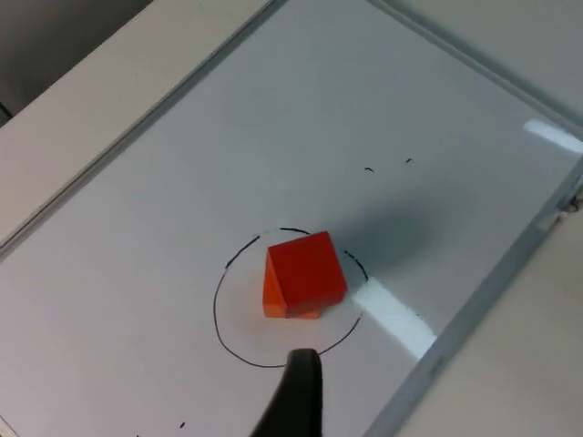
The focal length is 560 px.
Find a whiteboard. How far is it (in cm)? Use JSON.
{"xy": [339, 125], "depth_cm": 58.7}
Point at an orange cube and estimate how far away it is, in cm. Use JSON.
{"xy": [304, 282], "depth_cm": 42.1}
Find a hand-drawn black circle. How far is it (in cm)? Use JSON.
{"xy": [290, 229], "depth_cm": 54.3}
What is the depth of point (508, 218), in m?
0.546
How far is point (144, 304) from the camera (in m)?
0.522
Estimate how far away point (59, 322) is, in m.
0.520
